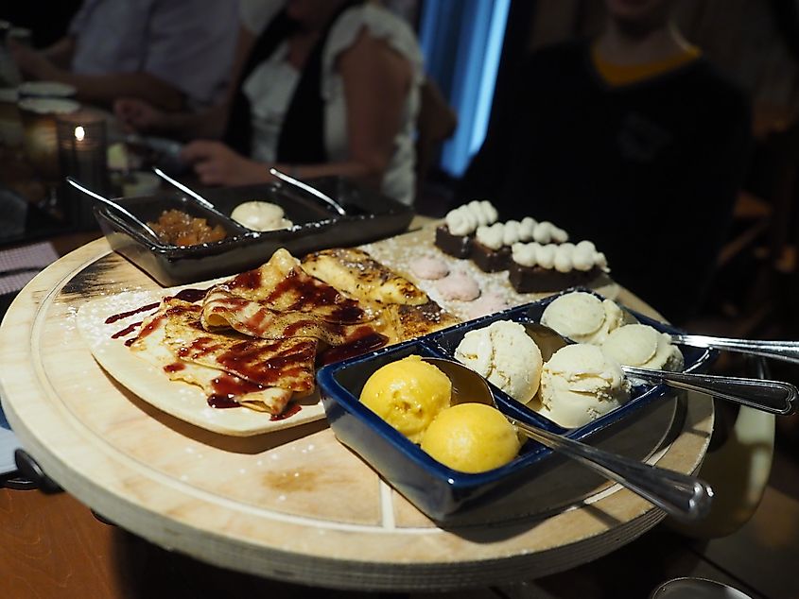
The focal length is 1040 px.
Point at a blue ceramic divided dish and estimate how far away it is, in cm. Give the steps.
Location: (419, 465)
Edges: (337, 436), (708, 363)
Span in the image = √((708 - 337)² + (436 - 363)²) = 378 px
True span ≈ 20.2 cm
Distance = focal length · true span / span in the image = 1040 · 20.2 / 378 = 55.6 cm
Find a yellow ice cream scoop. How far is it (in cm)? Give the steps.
Location: (471, 438)
Edges: (424, 436), (519, 441)
Span in the image = √((519 - 424)² + (441 - 436)²) = 95 px
True span ≈ 5.1 cm
Distance = focal length · true span / span in the image = 1040 · 5.1 / 95 = 55.8 cm
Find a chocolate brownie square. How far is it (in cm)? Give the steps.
Location: (547, 278)
Edges: (508, 278), (600, 273)
Span in the image = √((600 - 508)² + (278 - 273)²) = 92 px
True span ≈ 6.8 cm
Distance = focal length · true span / span in the image = 1040 · 6.8 / 92 = 76.9 cm
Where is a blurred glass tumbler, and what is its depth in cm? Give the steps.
Location: (82, 162)
Edges: (82, 111), (83, 227)
Span in the image = √((83 - 82)² + (227 - 111)²) = 116 px
True span ≈ 10.5 cm
Distance = focal length · true span / span in the image = 1040 · 10.5 / 116 = 94.1 cm
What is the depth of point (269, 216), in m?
0.773
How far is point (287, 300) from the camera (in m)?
0.672
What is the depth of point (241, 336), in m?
0.635
